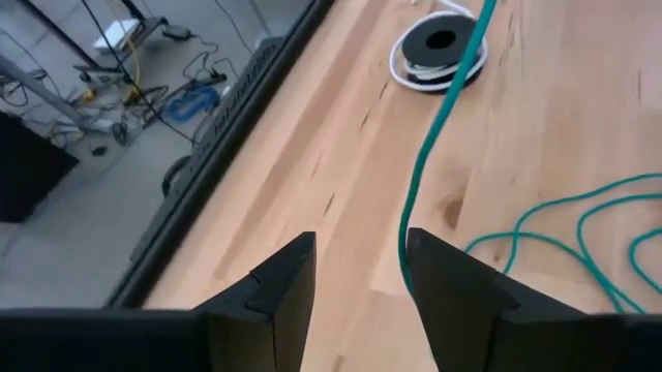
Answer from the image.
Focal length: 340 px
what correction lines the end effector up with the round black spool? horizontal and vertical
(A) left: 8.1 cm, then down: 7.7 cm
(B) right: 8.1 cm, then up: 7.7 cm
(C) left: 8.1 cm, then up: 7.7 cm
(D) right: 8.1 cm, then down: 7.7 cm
B
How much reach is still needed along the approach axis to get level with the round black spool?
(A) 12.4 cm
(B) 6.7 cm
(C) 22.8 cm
C
